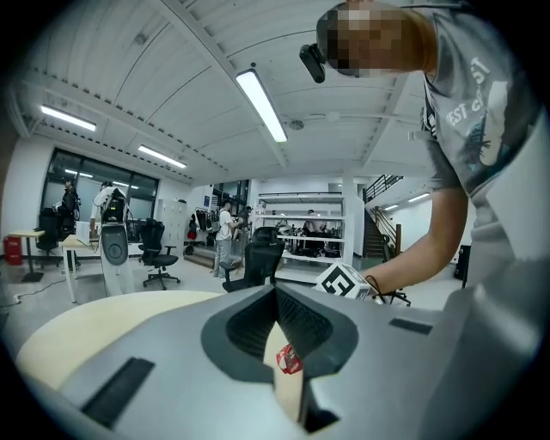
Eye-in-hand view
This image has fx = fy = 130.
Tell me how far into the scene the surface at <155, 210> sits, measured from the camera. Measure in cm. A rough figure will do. Approximately 342 centimeters
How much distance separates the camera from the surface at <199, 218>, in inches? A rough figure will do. Approximately 190 inches
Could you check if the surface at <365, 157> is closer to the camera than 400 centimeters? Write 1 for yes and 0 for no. 1
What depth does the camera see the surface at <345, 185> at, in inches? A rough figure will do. Approximately 114 inches
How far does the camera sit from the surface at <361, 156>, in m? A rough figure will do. Approximately 2.66 meters
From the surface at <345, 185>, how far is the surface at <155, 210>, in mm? Approximately 5719 millimeters
